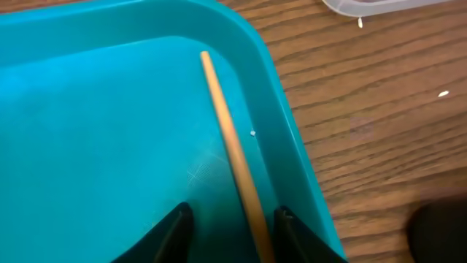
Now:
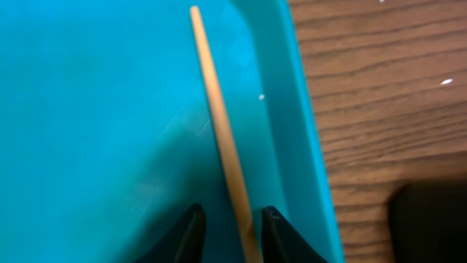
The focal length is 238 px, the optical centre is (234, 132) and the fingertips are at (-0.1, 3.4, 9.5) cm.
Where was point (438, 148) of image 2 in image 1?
[450, 163]
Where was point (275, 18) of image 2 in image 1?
[255, 58]
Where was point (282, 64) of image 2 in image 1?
[267, 100]
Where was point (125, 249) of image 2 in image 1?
out of view
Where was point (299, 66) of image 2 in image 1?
[283, 99]
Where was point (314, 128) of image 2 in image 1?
[307, 159]
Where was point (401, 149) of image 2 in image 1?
[409, 168]
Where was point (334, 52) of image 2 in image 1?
[320, 80]
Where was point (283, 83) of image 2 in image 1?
[271, 117]
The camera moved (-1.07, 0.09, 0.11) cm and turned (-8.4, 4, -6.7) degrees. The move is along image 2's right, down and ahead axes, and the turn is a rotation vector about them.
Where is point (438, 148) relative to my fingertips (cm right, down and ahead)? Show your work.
Match in image 1: (450, 163)
Lens distortion: small
With the camera's turn undone = (450, 163) rotated by (8.4, -4, 6.7) degrees = (416, 149)
Disparity in x = 416 − 438 = -22 px
Pixels from centre = 416 − 234 = 182 px
Depth = (focal length × move right − pixels from centre × move ahead) ÷ disparity = (238 × (-1.07) − 182 × 0.11) ÷ (-22) = (-254.66 − 20.02) ÷ (-22) = -274.68 ÷ (-22) = 12.5 cm
Right of the camera ≈ 10.9 cm
Down from the camera ≈ 0.9 cm
Offset = (right, down, depth) − fingertips = (10.9, 0.9, 12.5) − (-0.1, 3.4, 9.5) = (11.0, -2.5, 3.0) cm
Would the fingertips close on that exact spot? no
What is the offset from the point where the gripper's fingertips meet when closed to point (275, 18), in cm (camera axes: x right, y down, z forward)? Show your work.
Match in image 1: (255, 58)
Lens distortion: small
With the camera's turn undone = (255, 58) rotated by (8.4, -4, 6.7) degrees = (250, 20)
Disparity in x = 250 − 275 = -25 px
Pixels from centre = 250 − 234 = 16 px
Depth = (focal length × move right − pixels from centre × move ahead) ÷ disparity = (238 × (-1.07) − 16 × 0.11) ÷ (-25) = (-254.66 − 1.76) ÷ (-25) = -256.42 ÷ (-25) = 10.3 cm
Right of the camera = (x − centre x) × depth ÷ focal length = (275 − 234) × 10.3 ÷ 238 = 1.8 cm
Down from the camera = (y − centre y) × depth ÷ focal length = (18 − 132) × 10.3 ÷ 238 = -4.9 cm
Offset = (right, down, depth) − fingertips = (1.8, -4.9, 10.3) − (-0.1, 3.4, 9.5) = (1.9, -8.3, 0.8) cm
Would the fingertips close on that exact spot? no
